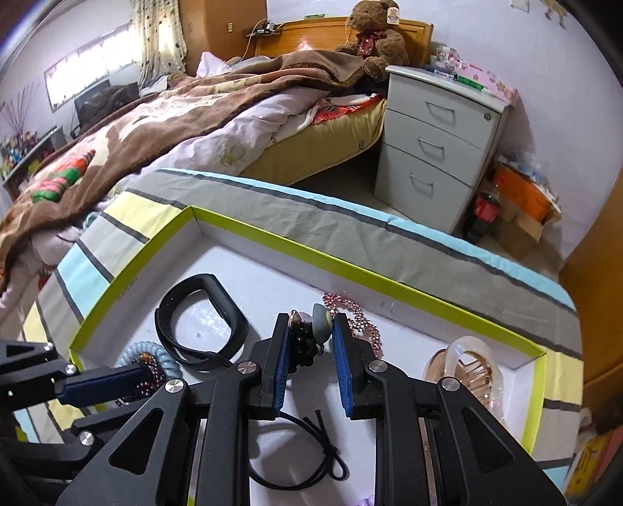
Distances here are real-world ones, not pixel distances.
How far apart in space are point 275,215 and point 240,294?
0.080 m

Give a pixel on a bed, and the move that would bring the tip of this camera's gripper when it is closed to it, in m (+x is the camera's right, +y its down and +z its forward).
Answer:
(163, 129), offset (-0.415, -0.412, 0.380)

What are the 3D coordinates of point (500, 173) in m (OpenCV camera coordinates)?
(0.746, -0.342, 0.667)

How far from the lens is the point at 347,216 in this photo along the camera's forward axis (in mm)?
200

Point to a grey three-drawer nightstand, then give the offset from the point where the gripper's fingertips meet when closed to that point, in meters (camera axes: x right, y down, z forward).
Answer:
(435, 148), offset (0.416, -0.412, 0.522)

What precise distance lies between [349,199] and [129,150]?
33.31 inches

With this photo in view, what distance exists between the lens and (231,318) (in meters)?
0.125

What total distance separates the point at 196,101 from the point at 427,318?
43.22 inches

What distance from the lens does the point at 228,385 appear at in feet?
0.223

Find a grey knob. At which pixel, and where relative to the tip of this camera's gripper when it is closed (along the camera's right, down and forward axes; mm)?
(321, 324), offset (4, -7, -20)

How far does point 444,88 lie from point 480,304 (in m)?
0.701

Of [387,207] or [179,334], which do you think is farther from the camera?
[387,207]

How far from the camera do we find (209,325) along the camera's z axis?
0.141 m

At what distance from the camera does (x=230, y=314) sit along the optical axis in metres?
0.126

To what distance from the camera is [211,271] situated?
0.548ft

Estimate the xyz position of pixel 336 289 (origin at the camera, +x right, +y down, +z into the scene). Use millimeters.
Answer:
(16, 17, 147)

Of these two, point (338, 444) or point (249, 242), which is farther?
point (249, 242)

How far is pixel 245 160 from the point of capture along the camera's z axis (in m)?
0.507

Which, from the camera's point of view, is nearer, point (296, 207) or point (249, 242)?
point (249, 242)

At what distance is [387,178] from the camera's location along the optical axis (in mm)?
889

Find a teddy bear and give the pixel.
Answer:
(373,35)
